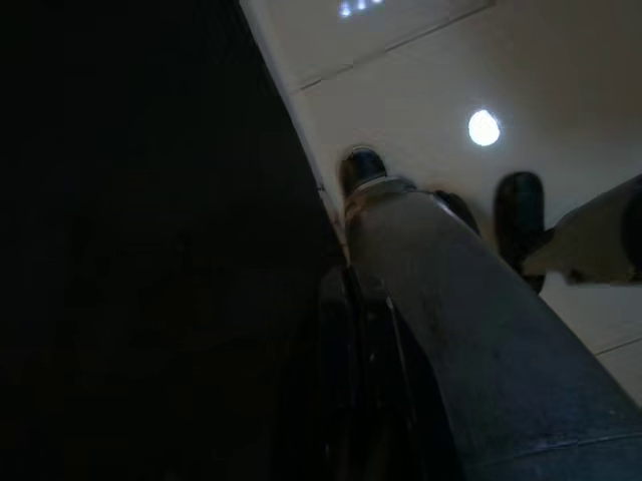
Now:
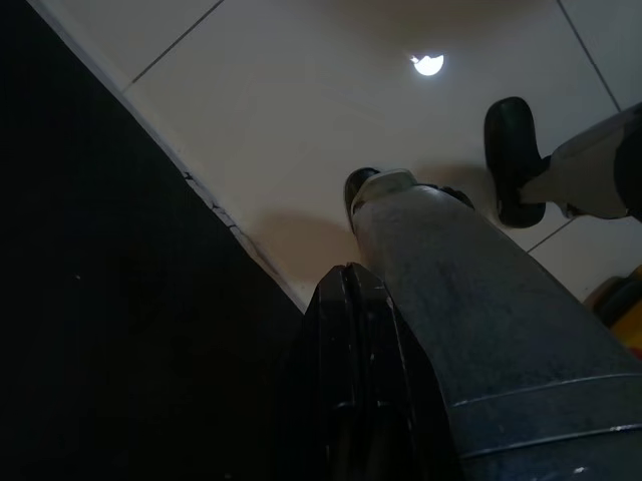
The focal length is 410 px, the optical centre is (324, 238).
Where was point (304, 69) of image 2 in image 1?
[457, 112]
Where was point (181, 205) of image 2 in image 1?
[310, 205]
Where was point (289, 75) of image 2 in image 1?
[442, 114]
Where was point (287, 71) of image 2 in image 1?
[442, 110]
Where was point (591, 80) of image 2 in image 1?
out of view
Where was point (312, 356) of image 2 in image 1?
on the gripper
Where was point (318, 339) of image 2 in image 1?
on the gripper
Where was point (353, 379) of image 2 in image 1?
on the gripper
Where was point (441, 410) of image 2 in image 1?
on the gripper
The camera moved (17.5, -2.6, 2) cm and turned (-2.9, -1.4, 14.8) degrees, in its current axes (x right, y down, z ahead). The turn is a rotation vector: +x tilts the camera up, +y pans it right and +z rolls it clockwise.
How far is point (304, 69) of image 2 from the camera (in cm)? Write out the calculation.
Match in image 1: (457, 112)
Lens distortion: small
Corrected for the turn = (457, 112) rotated by (2.9, 1.4, -14.8) degrees = (430, 56)
Shift in x = 430 − 304 = 126 px
Pixels from centre = 430 − 324 = 106 px
Depth = (focal length × move right − pixels from centre × move ahead) ÷ shift = (410 × 17.5 − 106 × 2) ÷ 126 = (7175 − 212) ÷ 126 = 6963 ÷ 126 = 55.3 cm
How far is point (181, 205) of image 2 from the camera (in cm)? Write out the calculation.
Match in image 1: (310, 205)
Lens distortion: small
Corrected for the turn = (310, 205) rotated by (2.9, 1.4, -14.8) degrees = (309, 188)
Shift in x = 309 − 181 = 128 px
Pixels from centre = 309 − 324 = -15 px
Depth = (focal length × move right − pixels from centre × move ahead) ÷ shift = (410 × 17.5 − (-15) × 2) ÷ 128 = (7175 − (-30)) ÷ 128 = 7205 ÷ 128 = 56.3 cm
